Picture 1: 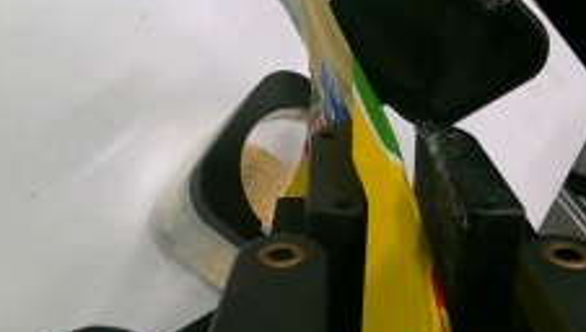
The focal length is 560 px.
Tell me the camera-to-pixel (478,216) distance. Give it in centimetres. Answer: Somewhere near 7.6 centimetres.
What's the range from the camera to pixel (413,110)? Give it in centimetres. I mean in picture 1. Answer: Depth: 24.0 centimetres.
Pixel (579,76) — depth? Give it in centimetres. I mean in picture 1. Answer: The camera is 46.2 centimetres from pixel (579,76).
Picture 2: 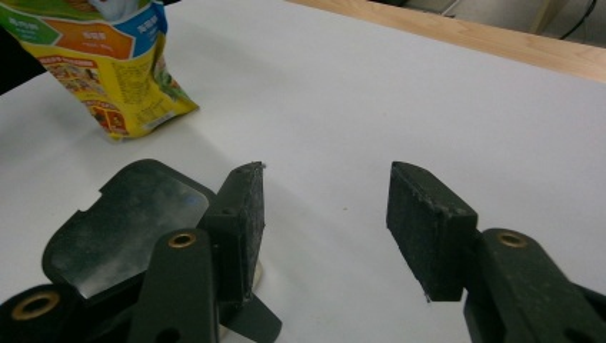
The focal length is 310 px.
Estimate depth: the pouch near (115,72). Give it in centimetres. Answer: Its depth is about 25.7 centimetres.
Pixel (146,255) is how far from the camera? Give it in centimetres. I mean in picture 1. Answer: That's 27.0 centimetres.
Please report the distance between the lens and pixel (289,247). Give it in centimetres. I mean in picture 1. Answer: Estimated at 7.9 centimetres.
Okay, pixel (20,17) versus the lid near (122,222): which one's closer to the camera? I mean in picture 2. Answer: Going with the lid near (122,222).
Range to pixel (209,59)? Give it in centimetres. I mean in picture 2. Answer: Estimated at 40.0 centimetres.
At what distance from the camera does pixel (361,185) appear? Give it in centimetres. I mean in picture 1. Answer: 9.4 centimetres, roughly.
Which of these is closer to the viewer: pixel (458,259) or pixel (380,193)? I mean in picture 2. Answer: The nearer one is pixel (458,259).
